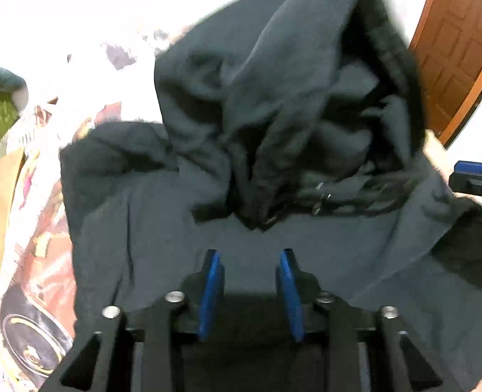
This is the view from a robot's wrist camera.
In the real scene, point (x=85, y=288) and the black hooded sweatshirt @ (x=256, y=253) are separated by 166 mm, point to point.
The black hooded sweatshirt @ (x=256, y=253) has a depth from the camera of 167 mm.
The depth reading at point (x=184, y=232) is 179 mm.
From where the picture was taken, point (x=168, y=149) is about 206 mm away.
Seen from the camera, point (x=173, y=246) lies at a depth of 176 mm.
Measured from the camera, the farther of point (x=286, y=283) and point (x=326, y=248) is point (x=326, y=248).
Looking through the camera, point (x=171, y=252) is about 174 mm away.
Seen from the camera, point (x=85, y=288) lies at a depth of 154 mm.
